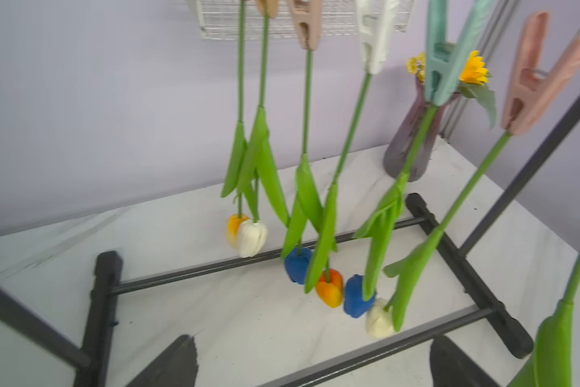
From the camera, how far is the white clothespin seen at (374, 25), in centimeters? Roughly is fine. Roughly 14cm.
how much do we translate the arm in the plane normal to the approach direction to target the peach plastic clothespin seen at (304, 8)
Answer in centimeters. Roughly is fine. Move 1cm left and 11cm up.
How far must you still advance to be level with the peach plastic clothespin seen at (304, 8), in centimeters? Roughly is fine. Roughly 16cm ahead of the tips.
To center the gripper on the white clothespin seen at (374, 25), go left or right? Confirmed: right.
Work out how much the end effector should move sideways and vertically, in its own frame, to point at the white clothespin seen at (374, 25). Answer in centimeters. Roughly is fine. Shift 3cm right and 10cm up.
